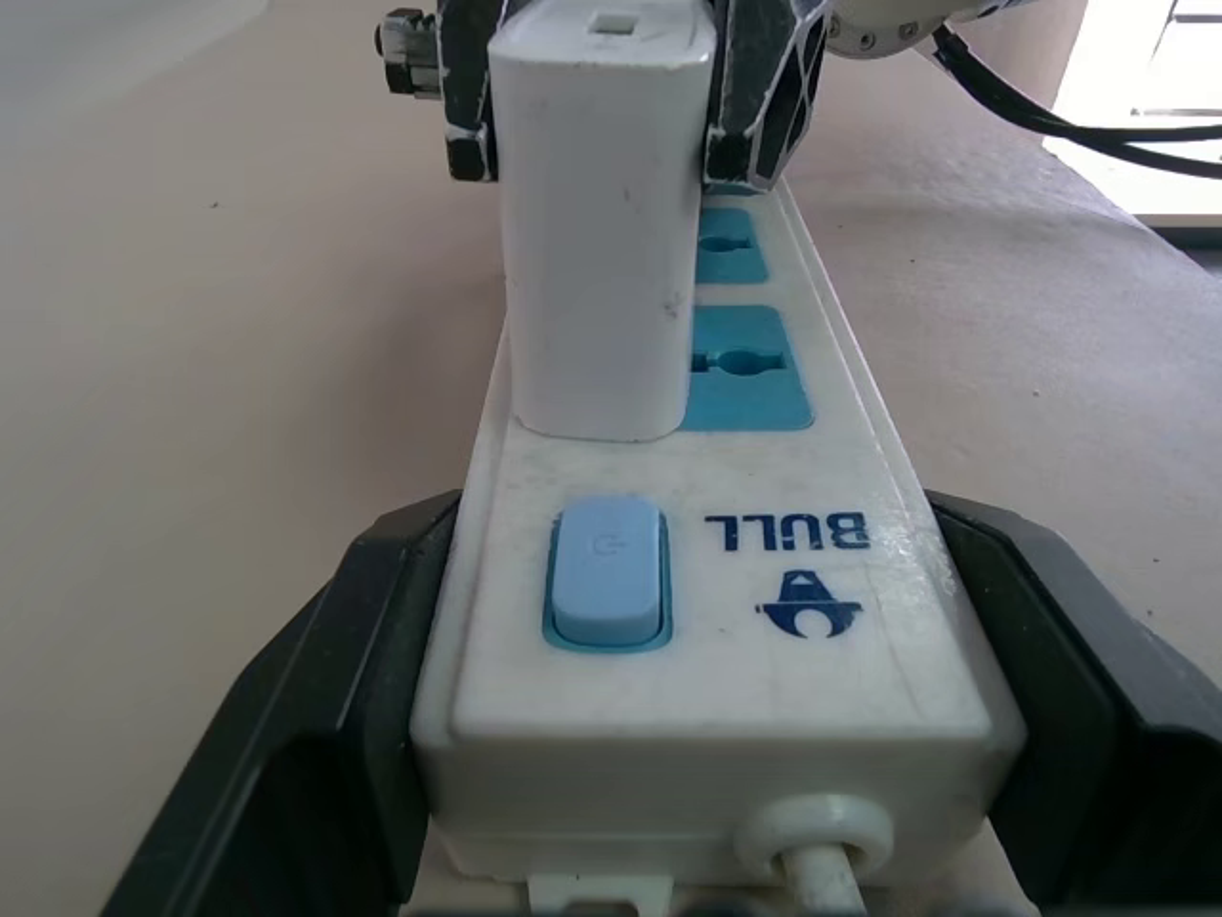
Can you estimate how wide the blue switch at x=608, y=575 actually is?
1.2 cm
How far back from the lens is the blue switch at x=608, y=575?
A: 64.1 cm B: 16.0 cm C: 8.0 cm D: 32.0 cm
C
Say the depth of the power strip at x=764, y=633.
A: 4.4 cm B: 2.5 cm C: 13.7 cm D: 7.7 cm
D
